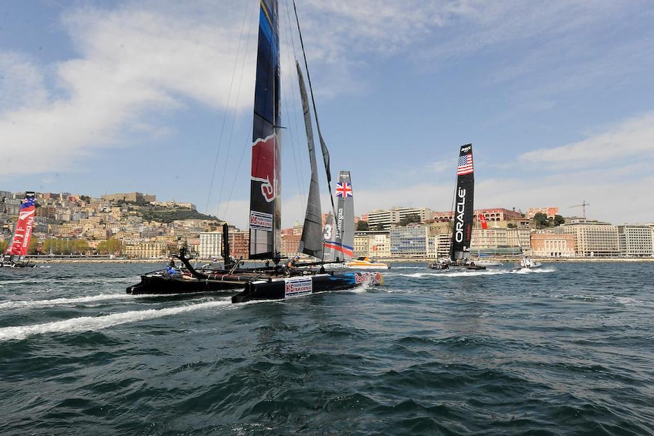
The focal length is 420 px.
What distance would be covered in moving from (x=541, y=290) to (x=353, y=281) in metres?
10.9

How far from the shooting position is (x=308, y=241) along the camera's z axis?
70.1ft

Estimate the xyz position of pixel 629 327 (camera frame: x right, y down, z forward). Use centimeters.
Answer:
(831, 300, 1164)

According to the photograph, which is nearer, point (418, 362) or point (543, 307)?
point (418, 362)

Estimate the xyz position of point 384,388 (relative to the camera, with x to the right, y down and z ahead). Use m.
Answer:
(0.84, 2.52, 6.26)

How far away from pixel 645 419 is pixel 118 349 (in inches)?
345

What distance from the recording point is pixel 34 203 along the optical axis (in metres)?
52.8

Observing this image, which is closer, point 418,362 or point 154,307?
point 418,362

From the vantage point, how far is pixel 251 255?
18.8m

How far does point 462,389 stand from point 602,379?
2.44 metres

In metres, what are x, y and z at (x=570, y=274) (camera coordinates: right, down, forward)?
(25.95, 6.05, 45.12)

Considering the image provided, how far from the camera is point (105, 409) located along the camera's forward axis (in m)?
5.32

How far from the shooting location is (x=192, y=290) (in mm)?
18344

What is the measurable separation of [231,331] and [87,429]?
5788 mm

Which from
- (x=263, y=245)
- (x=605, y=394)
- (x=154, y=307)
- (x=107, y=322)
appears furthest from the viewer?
(x=263, y=245)

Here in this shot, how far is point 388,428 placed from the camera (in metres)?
4.86

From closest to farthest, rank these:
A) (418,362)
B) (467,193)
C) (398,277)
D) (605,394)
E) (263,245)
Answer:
1. (605,394)
2. (418,362)
3. (263,245)
4. (398,277)
5. (467,193)

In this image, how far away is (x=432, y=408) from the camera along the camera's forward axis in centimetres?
547

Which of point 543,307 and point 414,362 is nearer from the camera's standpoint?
point 414,362

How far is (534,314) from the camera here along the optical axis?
14.1 metres

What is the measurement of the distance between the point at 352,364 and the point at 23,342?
6.93 meters

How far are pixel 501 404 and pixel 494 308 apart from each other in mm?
10878

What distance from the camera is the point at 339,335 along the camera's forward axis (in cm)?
1006
